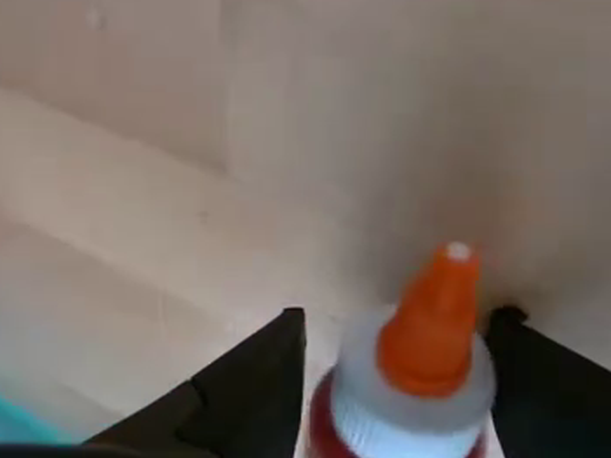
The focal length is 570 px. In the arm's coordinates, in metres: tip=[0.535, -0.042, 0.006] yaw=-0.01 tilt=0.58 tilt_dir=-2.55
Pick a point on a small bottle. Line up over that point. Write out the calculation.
Small bottle: at (406, 406)
Where the gripper would land: (393, 335)
Gap right in the image ≈ 0.011 m
Gap up in the image ≈ 0.009 m (measured parallel to the ground, though from here the point appears below the landing spot)
Image right, in the arm's axes = (cos(yaw), sin(yaw)) = (cos(-0.01), sin(-0.01)) = (1.000, -0.010)
Image up, in the arm's axes = (-sin(yaw), cos(yaw)) = (0.010, 1.000)
Move = gap right * image right + gap up * image up = 0.011 * (1.000, -0.010) + 0.009 * (0.010, 1.000) = (0.011, 0.009) m
New position = tip + move = (0.535, -0.042) + (0.011, 0.009) = (0.546, -0.033) m
Length of the move = sqrt(0.011^2 + 0.009^2) = 0.014 m
Already lined up (within 0.02 m)? 0.014 < 0.02, so yes
